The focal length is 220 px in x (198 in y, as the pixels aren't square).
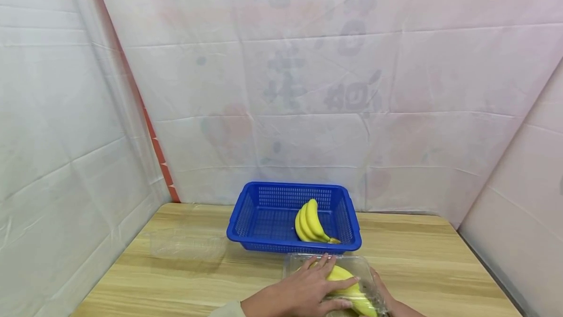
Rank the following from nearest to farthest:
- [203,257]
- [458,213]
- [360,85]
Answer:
[360,85] < [203,257] < [458,213]

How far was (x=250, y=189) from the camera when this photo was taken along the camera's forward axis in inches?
29.72

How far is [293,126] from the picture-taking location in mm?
635

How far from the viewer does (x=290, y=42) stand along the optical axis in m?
0.50

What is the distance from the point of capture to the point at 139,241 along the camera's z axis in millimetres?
649

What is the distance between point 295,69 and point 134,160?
558 millimetres

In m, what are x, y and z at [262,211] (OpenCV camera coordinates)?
(-0.070, 0.212, 0.775)

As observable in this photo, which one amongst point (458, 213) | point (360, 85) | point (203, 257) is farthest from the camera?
point (458, 213)

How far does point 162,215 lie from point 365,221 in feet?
2.31

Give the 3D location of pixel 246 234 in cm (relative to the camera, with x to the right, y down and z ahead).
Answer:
(-10.6, 25.8, 65.9)

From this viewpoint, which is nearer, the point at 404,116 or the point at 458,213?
the point at 404,116

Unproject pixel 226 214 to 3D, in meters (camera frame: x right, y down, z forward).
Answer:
(-0.195, 0.221, 0.764)

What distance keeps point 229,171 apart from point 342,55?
0.51 metres

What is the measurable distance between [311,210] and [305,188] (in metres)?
0.12

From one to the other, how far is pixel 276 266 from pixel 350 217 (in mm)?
253

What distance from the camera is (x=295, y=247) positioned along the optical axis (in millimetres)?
544

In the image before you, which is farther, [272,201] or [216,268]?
[272,201]

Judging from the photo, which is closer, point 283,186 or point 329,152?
point 329,152

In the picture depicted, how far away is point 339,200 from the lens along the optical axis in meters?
0.73

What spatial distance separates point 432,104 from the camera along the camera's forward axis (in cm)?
57.0

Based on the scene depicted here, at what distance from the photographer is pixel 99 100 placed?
20.74 inches

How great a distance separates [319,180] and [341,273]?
1.042 feet

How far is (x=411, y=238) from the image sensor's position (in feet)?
2.14
